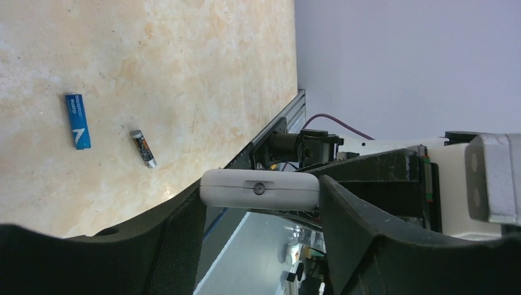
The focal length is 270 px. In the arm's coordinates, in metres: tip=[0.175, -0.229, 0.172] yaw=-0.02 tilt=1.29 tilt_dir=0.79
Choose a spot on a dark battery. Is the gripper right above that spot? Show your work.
Dark battery: pixel (136, 134)
Spot straight below the gripper: (80, 163)
Gap right in the image ≈ 0.049 m
Gap up in the image ≈ 0.021 m
Image right, in the arm's axes = (cos(yaw), sin(yaw)) = (cos(-0.02), sin(-0.02)) = (1.000, -0.020)
Image up, in the arm's axes = (-sin(yaw), cos(yaw)) = (0.020, 1.000)
Move = gap right × image right + gap up × image up = 0.049 × (1.000, -0.020) + 0.021 × (0.020, 1.000) = (0.049, 0.020) m
Goal = tip + move = (0.175, -0.229) + (0.049, 0.020) = (0.224, -0.209) m
Distance to move = √(0.049² + 0.020²) = 0.053 m
Lined up (within 0.02 m)? 0.053 ≥ 0.02, so no
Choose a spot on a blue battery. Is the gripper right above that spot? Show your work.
Blue battery: pixel (75, 99)
Spot straight below the gripper: (80, 163)
Gap right in the image ≈ -0.007 m
Gap up in the image ≈ 0.050 m
Image right, in the arm's axes = (cos(yaw), sin(yaw)) = (cos(-0.02), sin(-0.02)) = (1.000, -0.020)
Image up, in the arm's axes = (-sin(yaw), cos(yaw)) = (0.020, 1.000)
Move = gap right × image right + gap up × image up = -0.007 × (1.000, -0.020) + 0.050 × (0.020, 1.000) = (-0.006, 0.050) m
Goal = tip + move = (0.175, -0.229) + (-0.006, 0.050) = (0.169, -0.179) m
Distance to move = √((-0.006)² + 0.050²) = 0.050 m
Lined up (within 0.02 m)? 0.050 ≥ 0.02, so no
